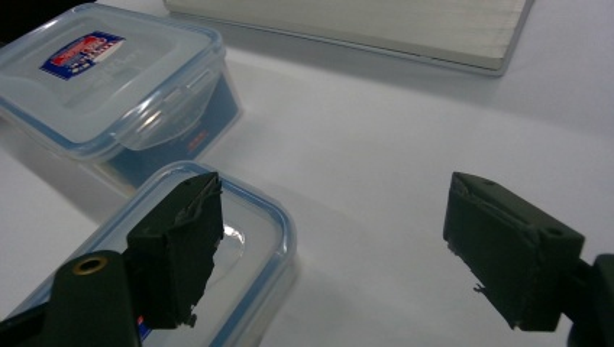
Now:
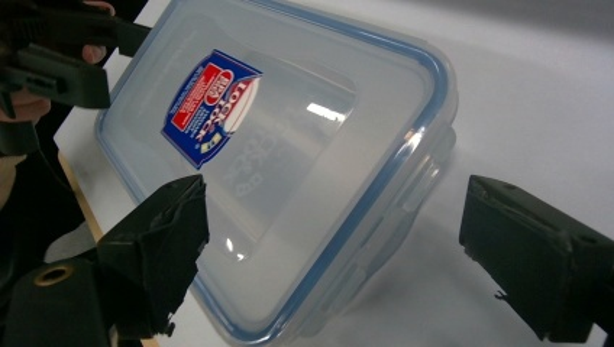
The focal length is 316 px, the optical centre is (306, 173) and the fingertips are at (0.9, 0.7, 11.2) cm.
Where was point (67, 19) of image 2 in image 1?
out of view
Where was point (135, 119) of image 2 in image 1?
[14, 65]
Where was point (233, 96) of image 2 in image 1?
[104, 48]
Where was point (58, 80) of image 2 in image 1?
out of view
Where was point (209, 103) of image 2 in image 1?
[84, 52]
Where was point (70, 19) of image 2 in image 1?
out of view
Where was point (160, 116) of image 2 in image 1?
[40, 61]
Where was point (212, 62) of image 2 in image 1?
[92, 35]
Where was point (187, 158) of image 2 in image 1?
[60, 76]
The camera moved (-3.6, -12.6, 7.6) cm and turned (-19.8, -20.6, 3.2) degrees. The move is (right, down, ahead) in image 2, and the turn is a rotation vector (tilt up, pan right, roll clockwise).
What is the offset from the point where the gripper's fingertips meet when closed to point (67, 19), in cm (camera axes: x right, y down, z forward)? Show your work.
Match in image 1: out of view, so can't triangulate
Estimated depth ≈ 20.9 cm
Right of the camera ≈ -16.0 cm
Down from the camera ≈ -10.3 cm
From the fingertips = (right, down, depth) − fingertips = (-16.0, -10.3, 20.9) − (0.9, 0.7, 11.2) = (-16.9, -11.0, 9.7) cm
Between the fingers? no
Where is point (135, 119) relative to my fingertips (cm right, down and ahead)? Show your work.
Match in image 1: (14, 65)
Lens distortion: small
Without the rotation = (14, 65) rotated by (19.8, 20.6, -3.2) degrees = (142, -20)
Disparity in y = -20 − 119 = -139 px
Pixels from centre = -20 − 173 = -193 px
Depth = (focal length × move down − pixels from centre × move ahead) / disparity = (316 × (-12.6) − (-193) × 7.6) / (-139) = (-3981.6 − (-1466.8)) / (-139) = -2514.8 / (-139) = 18.1 cm
Right of the camera = (x − centre x) × depth / focal length = (135 − 306) × 18.1 / 316 = -9.8 cm
Down from the camera = (y − centre y) × depth / focal length = (119 − 173) × 18.1 / 316 = -3.1 cm
From the fingertips = (right, down, depth) − fingertips = (-9.8, -3.1, 18.1) − (0.9, 0.7, 11.2) = (-10.7, -3.8, 6.9) cm
Between the fingers? no
